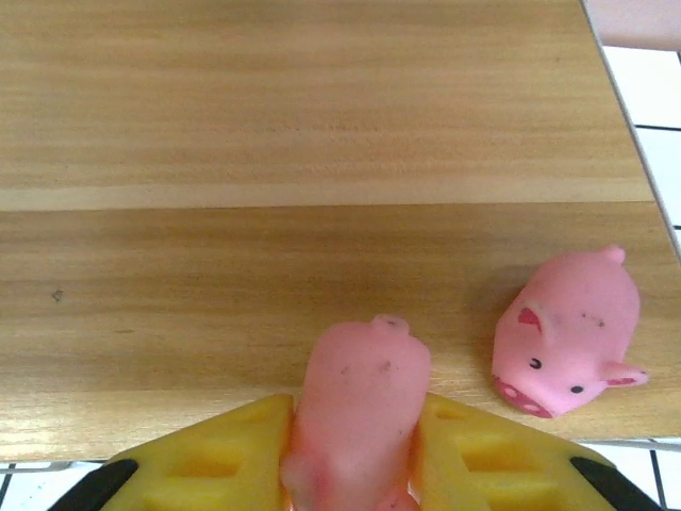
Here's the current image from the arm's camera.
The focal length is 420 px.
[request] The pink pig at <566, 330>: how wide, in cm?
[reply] 4.0 centimeters
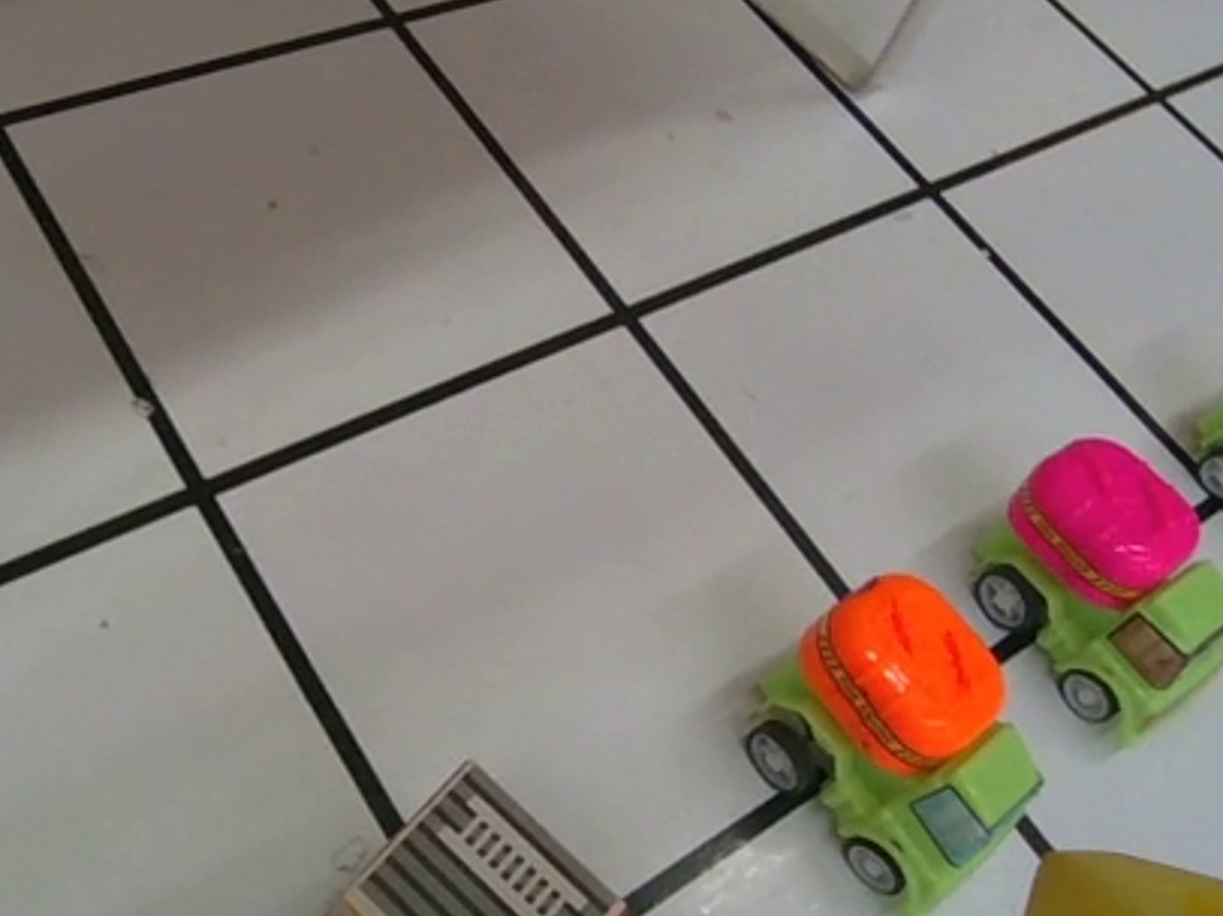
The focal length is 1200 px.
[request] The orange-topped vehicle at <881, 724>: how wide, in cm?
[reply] 4.2 centimeters
